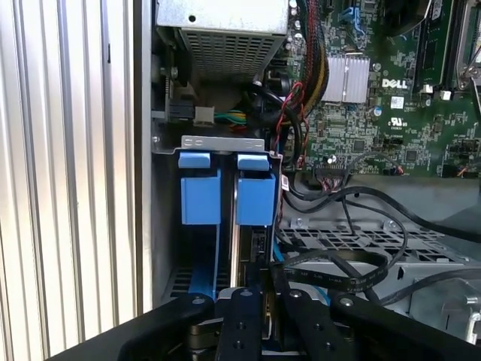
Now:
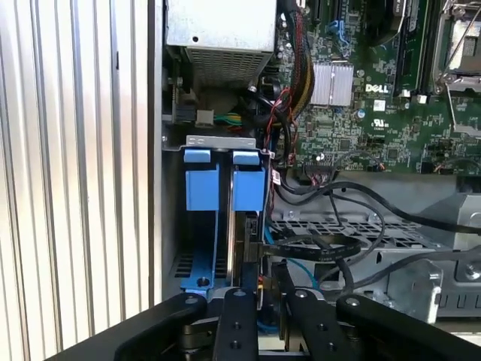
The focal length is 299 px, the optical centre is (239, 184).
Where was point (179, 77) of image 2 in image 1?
[173, 66]
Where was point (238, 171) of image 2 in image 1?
[244, 179]
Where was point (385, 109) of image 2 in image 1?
[404, 106]
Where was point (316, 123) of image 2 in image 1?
[327, 122]
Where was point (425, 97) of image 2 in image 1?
[448, 93]
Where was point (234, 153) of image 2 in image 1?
[239, 156]
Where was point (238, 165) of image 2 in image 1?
[243, 171]
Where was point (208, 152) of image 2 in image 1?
[208, 155]
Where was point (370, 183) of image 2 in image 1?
[387, 187]
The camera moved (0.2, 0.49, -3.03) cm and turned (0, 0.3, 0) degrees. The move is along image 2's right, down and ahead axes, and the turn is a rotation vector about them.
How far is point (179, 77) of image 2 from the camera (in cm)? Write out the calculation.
Same point in image 1: (173, 66)
Lens distortion: small
Corrected for the turn = (173, 66) rotated by (0, -0.3, 0) degrees = (171, 66)
Disparity in y = 66 - 77 = -11 px
Pixels from centre = 66 - 184 = -118 px
Depth = (focal length * move down - pixels from centre * move ahead) / disparity = (299 * 0.49 - (-118) * (-3.03)) / (-11) = (146.51 - 357.54) / (-11) = -211.03 / (-11) = 19.2 cm
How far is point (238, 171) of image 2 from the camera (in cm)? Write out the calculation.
Same point in image 1: (244, 179)
Lens distortion: small
Corrected for the turn = (244, 179) rotated by (0, -0.3, 0) degrees = (242, 179)
Disparity in y = 179 - 171 = 8 px, too small to triangulate
Depth: about 19.2 cm
